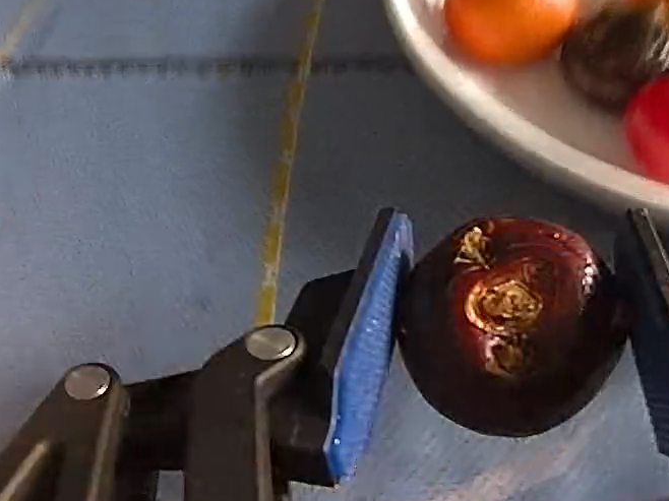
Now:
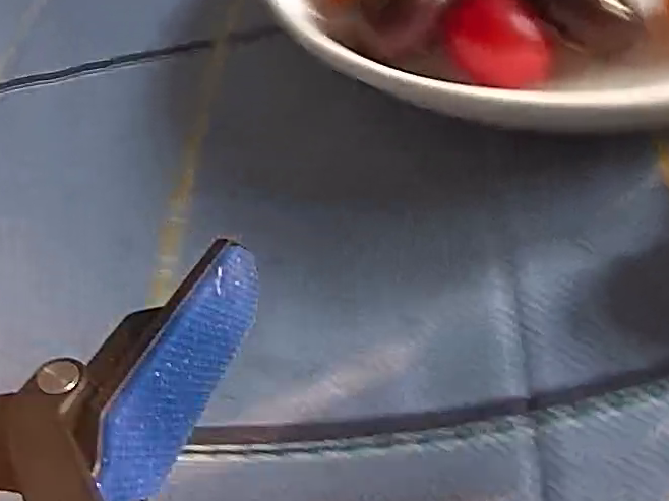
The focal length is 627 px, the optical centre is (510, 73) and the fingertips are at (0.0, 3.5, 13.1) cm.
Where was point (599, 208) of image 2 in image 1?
out of view
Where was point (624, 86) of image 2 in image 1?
out of view
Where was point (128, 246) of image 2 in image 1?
[197, 307]
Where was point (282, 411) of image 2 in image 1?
out of view
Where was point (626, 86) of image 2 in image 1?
out of view
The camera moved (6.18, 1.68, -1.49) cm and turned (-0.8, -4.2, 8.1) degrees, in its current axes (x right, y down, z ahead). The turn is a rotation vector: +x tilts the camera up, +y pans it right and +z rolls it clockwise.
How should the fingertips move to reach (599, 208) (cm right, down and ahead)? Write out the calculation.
Same point in image 1: out of view, so can't triangulate
Depth ≈ 17.1 cm
Right of the camera = (x - centre x) * depth / focal length = (599 - 510) * 17.1 / 627 = 2.4 cm
Down from the camera = (y - centre y) * depth / focal length = (208 - 73) * 17.1 / 627 = 3.7 cm
Offset = (right, down, depth) - fingertips = (2.4, 3.7, 17.1) - (0.0, 3.5, 13.1) = (2.4, 0.2, 4.0) cm
Is that point where the fingertips would close? no
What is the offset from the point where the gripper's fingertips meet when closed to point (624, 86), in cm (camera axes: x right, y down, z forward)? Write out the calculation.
Same point in image 1: out of view, so can't triangulate
Depth ≈ 19.0 cm
Right of the camera = (x - centre x) * depth / focal length = (624 - 510) * 19.0 / 627 = 3.5 cm
Down from the camera = (y - centre y) * depth / focal length = (86 - 73) * 19.0 / 627 = 0.4 cm
Offset = (right, down, depth) - fingertips = (3.5, 0.4, 19.0) - (0.0, 3.5, 13.1) = (3.5, -3.1, 5.9) cm
Is that point where the fingertips would close? no
